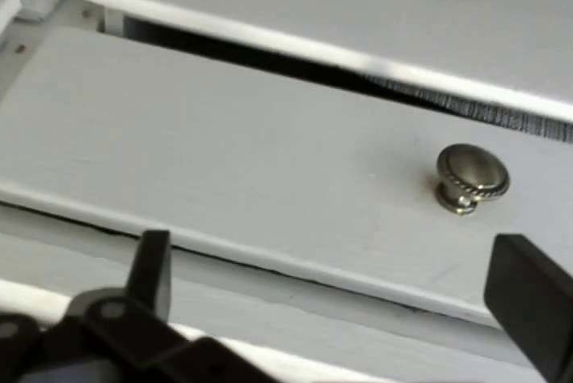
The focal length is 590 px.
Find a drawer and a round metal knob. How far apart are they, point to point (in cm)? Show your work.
Drawer: pixel (138, 138), depth ≈ 25.2 cm
Round metal knob: pixel (473, 171), depth ≈ 24.4 cm
Gap across the image ≈ 13.9 cm
Depth gap = 25.2 - 24.4 = 0.8 cm
Total distance = √(gap across the image² + depth gap²) = √(13.9² + 0.8²) = 13.9 cm
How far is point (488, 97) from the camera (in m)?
0.30
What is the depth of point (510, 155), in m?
0.27
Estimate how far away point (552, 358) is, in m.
0.13
